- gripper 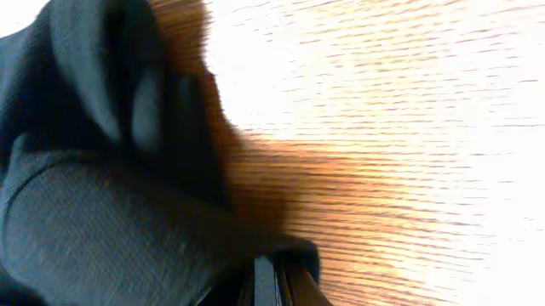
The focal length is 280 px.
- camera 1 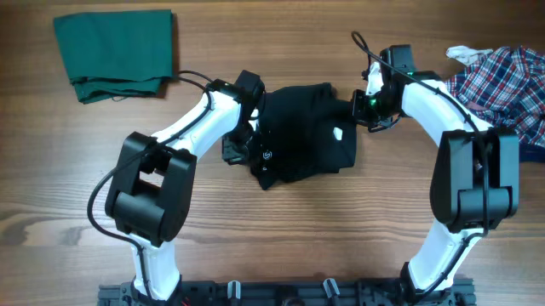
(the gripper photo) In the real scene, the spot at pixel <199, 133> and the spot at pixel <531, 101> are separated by 106 millimeters, point to point.
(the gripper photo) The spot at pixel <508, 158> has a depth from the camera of 79 millimeters.
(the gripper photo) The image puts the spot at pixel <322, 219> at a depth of 108 millimeters.
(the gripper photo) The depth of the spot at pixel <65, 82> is 108 millimeters.
